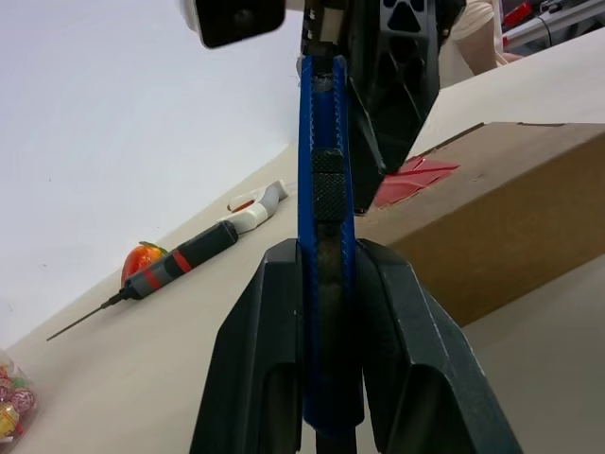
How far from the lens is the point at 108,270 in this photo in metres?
0.641

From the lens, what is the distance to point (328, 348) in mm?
74

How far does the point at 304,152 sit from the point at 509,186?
9.9 centimetres

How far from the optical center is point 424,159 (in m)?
0.235

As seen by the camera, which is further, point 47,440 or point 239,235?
point 239,235

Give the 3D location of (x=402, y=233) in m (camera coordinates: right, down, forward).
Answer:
(0.043, 0.002, 0.158)

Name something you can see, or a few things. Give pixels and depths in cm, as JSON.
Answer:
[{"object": "cutter", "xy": [326, 217], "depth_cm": 8.7}]

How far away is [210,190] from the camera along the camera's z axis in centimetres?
77.3

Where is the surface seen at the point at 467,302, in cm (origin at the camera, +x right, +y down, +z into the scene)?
(7.5, 3.4, 16.6)

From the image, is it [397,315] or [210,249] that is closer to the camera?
[397,315]

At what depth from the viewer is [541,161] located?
6.00 inches

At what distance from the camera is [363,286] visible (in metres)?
0.075

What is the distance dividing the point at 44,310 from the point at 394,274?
0.669m

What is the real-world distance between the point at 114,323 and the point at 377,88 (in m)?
0.429

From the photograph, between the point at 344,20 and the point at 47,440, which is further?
the point at 47,440

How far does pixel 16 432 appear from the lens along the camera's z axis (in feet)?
0.910

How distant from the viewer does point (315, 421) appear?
7.2 cm

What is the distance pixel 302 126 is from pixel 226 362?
0.070 m
